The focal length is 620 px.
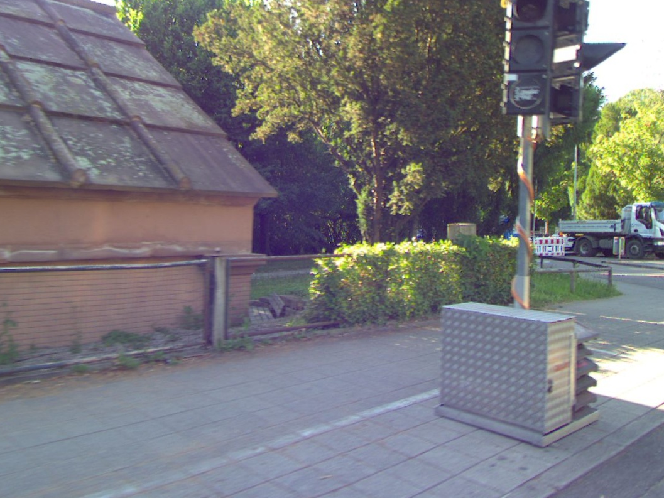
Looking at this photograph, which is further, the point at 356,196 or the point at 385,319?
the point at 356,196

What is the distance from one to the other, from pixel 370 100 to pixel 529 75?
210 inches

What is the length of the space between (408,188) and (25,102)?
528 centimetres

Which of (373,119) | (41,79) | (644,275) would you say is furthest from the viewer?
(644,275)

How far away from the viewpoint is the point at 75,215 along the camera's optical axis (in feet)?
20.6

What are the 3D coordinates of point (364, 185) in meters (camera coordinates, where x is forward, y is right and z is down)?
(10.70, 0.53, -1.05)

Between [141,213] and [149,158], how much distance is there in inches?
26.7

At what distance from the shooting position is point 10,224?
582 cm

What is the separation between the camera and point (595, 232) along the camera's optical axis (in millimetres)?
36158

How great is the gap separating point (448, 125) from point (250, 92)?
4515mm

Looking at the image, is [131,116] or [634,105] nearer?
[131,116]

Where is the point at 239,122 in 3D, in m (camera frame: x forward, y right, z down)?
(25.62, -3.89, -5.07)

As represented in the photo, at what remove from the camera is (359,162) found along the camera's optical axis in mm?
10999

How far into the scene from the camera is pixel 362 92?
9.65 metres

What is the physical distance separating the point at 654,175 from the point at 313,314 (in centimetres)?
4481

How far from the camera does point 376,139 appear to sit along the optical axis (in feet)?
32.0

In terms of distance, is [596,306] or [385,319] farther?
[596,306]

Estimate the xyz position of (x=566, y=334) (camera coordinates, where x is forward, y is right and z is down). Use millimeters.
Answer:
(8028, 2847, 997)

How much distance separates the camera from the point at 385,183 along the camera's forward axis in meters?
10.8

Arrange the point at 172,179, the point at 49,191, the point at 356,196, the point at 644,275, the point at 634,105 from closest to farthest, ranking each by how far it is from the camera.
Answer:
the point at 49,191 → the point at 172,179 → the point at 356,196 → the point at 644,275 → the point at 634,105

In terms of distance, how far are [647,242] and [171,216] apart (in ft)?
102

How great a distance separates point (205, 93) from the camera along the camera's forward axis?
21807 millimetres

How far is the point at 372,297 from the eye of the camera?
7942 millimetres
